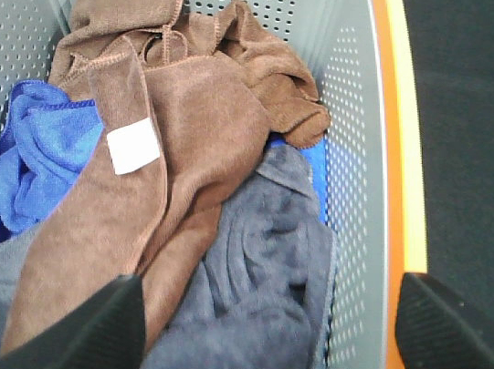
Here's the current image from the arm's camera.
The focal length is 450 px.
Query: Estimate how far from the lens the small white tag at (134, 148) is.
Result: The small white tag at (134, 148) sits 28.3 centimetres from the camera.
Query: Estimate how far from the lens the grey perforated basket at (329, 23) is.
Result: The grey perforated basket at (329, 23) sits 37.4 centimetres from the camera.
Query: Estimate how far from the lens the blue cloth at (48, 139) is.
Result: The blue cloth at (48, 139) sits 31.6 centimetres from the camera.
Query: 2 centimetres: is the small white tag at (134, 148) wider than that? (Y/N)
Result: Y.
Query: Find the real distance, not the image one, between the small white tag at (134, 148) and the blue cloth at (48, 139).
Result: The 3D distance between the small white tag at (134, 148) and the blue cloth at (48, 139) comes to 7.7 centimetres.
